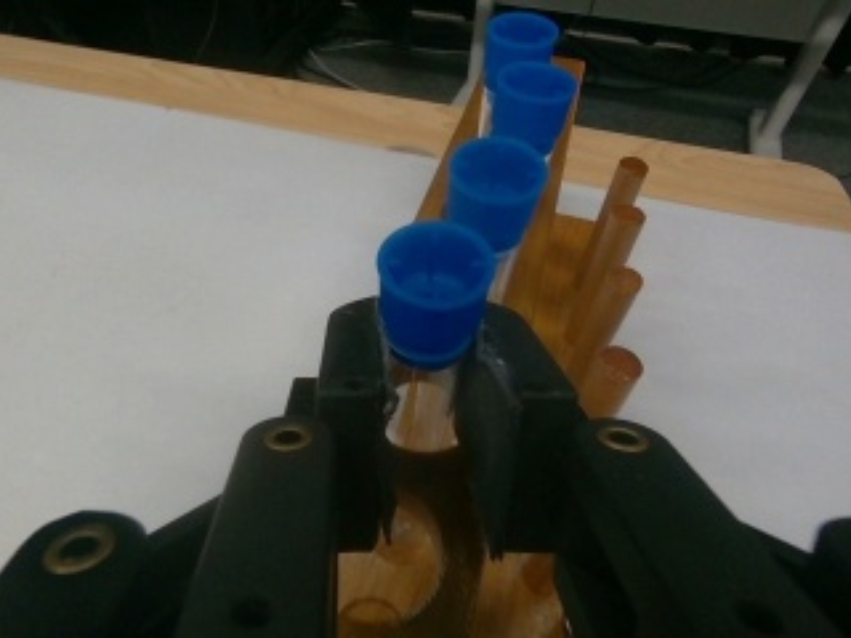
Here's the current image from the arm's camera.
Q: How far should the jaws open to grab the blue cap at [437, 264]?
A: 12 mm
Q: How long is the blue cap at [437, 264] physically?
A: 19 mm
